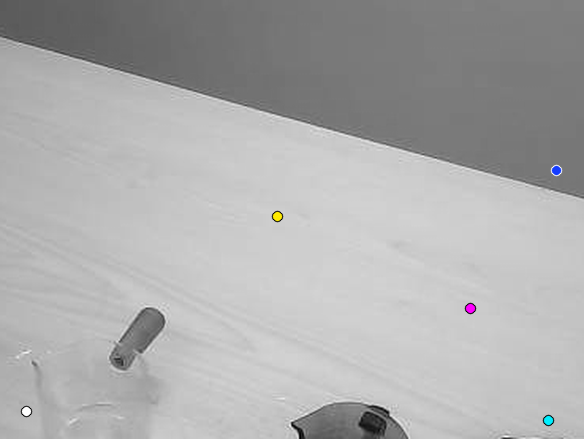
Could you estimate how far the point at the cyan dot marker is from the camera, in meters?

0.487

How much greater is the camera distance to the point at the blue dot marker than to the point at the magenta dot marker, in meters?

0.174

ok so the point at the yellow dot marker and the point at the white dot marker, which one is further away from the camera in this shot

point at the yellow dot marker

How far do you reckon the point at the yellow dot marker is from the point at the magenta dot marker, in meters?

0.199

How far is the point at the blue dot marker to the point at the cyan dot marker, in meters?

0.348

